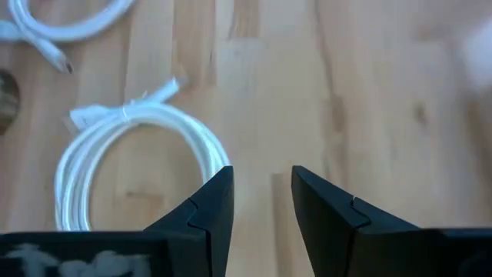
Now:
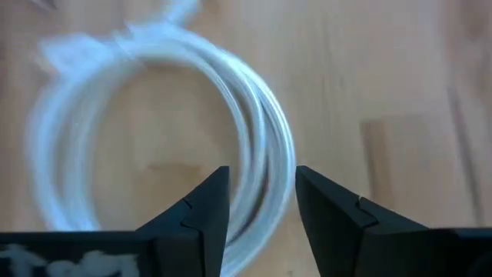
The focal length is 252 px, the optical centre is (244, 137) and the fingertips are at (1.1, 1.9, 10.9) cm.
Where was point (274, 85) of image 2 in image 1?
[221, 141]
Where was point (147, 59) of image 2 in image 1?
[139, 121]
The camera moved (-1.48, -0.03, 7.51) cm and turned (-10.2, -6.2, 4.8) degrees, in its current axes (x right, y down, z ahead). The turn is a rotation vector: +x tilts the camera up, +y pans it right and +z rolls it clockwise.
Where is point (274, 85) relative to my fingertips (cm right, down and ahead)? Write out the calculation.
Match in image 1: (221, 141)
Lens distortion: small
With the camera's turn undone = (221, 141) rotated by (10.2, 6.2, -4.8) degrees = (247, 97)
Shift in x = 247 - 274 = -27 px
Pixels from centre = 247 - 244 = 3 px
Depth = (focal length × move right - pixels from centre × move ahead) / shift = (252 × (-1.48) - 3 × 7.51) / (-27) = (-372.96 - 22.53) / (-27) = -395.49 / (-27) = 14.6 cm
Right of the camera = (x - centre x) × depth / focal length = (274 - 244) × 14.6 / 252 = 1.7 cm
Down from the camera = (y - centre y) × depth / focal length = (85 - 137) × 14.6 / 252 = -3.0 cm
Offset = (right, down, depth) - fingertips = (1.7, -3.0, 14.6) - (1.1, 1.9, 10.9) = (0.6, -4.9, 3.7) cm
Is that point where the fingertips would close? no
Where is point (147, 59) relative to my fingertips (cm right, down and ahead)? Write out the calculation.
Match in image 1: (139, 121)
Lens distortion: small
With the camera's turn undone = (139, 121) rotated by (10.2, 6.2, -4.8) degrees = (165, 84)
Shift in y = 84 - 59 = 25 px
Pixels from centre = 84 - 137 = -53 px
Depth = (focal length × move down - pixels from centre × move ahead) / shift = (252 × (-0.03) - (-53) × 7.51) / 25 = (-7.56 - (-398.03)) / 25 = 390.47 / 25 = 15.6 cm
Right of the camera = (x - centre x) × depth / focal length = (147 - 244) × 15.6 / 252 = -6.0 cm
Down from the camera = (y - centre y) × depth / focal length = (59 - 137) × 15.6 / 252 = -4.8 cm
Offset = (right, down, depth) - fingertips = (-6.0, -4.8, 15.6) - (1.1, 1.9, 10.9) = (-7.1, -6.7, 4.7) cm
Is that point where the fingertips would close? no
